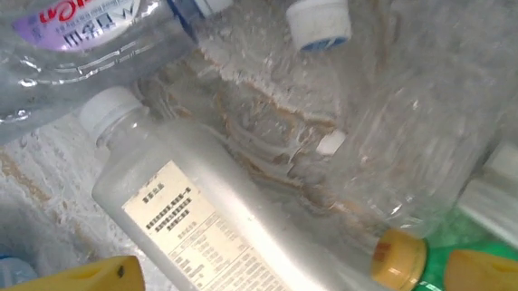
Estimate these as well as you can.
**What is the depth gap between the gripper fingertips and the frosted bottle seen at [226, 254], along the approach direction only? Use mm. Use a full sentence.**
Only counting the approach direction, the frosted bottle seen at [226, 254] is forward of the fingertip plane by 54 millimeters.

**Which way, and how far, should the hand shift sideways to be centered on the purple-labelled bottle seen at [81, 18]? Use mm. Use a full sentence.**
Compared with the fingertips, the purple-labelled bottle seen at [81, 18] sits off to the side by 96 millimeters left.

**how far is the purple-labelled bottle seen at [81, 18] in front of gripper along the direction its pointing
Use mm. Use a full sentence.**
The forward offset of the purple-labelled bottle seen at [81, 18] from the gripper's fingertips along the tool axis is 98 millimeters.

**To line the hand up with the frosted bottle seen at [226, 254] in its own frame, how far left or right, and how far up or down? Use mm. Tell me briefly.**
Move 30 millimeters left and 45 millimeters down.

